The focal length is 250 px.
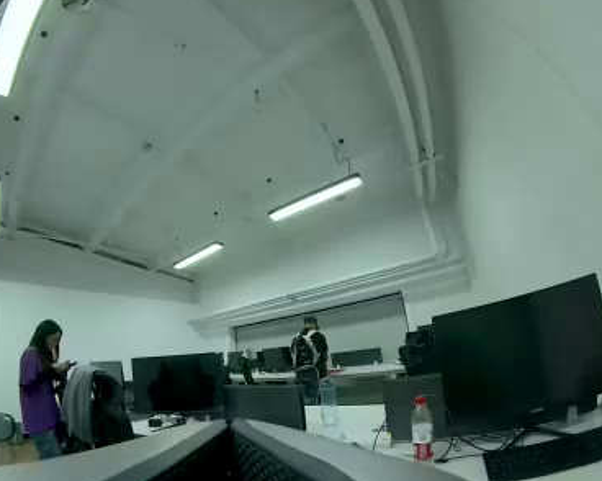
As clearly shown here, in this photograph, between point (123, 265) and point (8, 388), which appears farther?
point (123, 265)

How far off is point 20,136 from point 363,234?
4789 millimetres

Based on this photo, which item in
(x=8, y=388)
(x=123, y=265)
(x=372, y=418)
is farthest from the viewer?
(x=123, y=265)

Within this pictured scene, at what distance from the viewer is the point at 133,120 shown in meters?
2.184

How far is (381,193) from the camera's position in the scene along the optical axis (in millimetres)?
4089

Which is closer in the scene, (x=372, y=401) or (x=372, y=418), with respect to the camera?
(x=372, y=418)

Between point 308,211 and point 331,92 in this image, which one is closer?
point 331,92

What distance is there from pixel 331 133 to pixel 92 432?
3416 millimetres

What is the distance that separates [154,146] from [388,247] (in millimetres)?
3520

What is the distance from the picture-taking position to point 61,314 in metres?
2.565

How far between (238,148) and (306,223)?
1991 millimetres

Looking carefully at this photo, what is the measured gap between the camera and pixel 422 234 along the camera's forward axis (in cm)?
377.3

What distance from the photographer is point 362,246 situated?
4.136 m

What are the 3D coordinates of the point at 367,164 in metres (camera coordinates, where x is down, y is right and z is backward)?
(-1.037, 0.912, -3.510)

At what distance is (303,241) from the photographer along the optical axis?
4.633 metres

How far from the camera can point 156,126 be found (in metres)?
2.349

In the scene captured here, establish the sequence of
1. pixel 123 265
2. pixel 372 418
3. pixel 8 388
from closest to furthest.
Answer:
1. pixel 372 418
2. pixel 8 388
3. pixel 123 265

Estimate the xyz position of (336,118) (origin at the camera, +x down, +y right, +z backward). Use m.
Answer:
(-1.367, 0.431, -2.834)

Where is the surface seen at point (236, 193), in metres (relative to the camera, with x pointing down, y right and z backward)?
(-0.715, -0.926, -3.628)

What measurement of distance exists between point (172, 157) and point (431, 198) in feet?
11.022

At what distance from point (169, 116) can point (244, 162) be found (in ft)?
3.589

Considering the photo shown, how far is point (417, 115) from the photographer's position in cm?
257.2

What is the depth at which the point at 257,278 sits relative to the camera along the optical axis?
4877 millimetres
